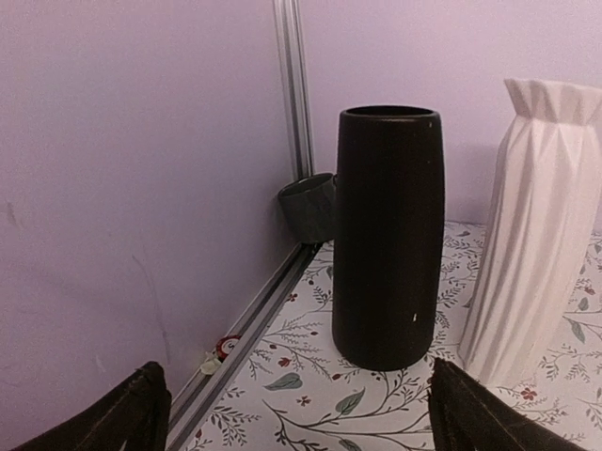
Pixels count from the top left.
three-part end effector move to the ribbed white vase at (548, 171) (m; count left and up and forward as positive) ... [-0.142, +0.051, +0.079]
depth reading for the black vase at (389, 164) (m) ... 0.188
the black vase at (389, 164) lateral displacement from the fingertips (m; positive means left) ... -0.055
